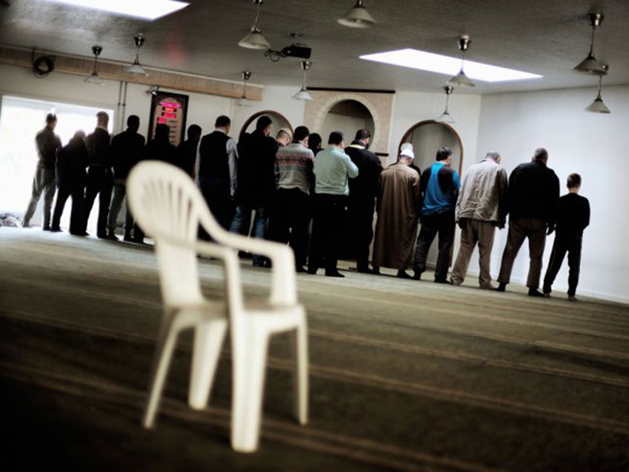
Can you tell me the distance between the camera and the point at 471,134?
12828mm

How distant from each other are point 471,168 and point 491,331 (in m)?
4.04

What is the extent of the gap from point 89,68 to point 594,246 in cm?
900

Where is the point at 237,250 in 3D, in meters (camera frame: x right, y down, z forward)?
(-1.02, 0.19, 10.25)

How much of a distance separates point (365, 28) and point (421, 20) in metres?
0.91

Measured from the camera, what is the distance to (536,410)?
3.18 m

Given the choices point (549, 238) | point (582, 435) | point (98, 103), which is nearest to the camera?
point (582, 435)

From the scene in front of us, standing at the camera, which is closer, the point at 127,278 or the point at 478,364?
the point at 478,364

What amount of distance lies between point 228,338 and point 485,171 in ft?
19.0

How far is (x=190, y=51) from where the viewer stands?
469 inches

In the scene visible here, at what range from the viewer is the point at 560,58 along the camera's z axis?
944 centimetres

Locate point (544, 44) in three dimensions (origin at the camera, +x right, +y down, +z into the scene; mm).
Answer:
(2608, -2173, 8781)

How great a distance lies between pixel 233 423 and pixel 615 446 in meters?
1.52

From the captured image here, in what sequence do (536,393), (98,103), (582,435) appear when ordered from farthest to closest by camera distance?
(98,103), (536,393), (582,435)

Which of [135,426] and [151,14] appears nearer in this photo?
[135,426]

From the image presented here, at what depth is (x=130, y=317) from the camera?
417 centimetres

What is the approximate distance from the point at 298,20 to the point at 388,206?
2.45 m

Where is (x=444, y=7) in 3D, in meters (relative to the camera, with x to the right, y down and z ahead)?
(1.28, -2.25, 7.65)

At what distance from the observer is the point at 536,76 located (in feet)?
35.3

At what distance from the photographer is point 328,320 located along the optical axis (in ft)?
16.1

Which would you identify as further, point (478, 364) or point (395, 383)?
point (478, 364)

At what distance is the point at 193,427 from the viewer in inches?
92.0

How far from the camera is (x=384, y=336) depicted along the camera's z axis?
4.53 meters
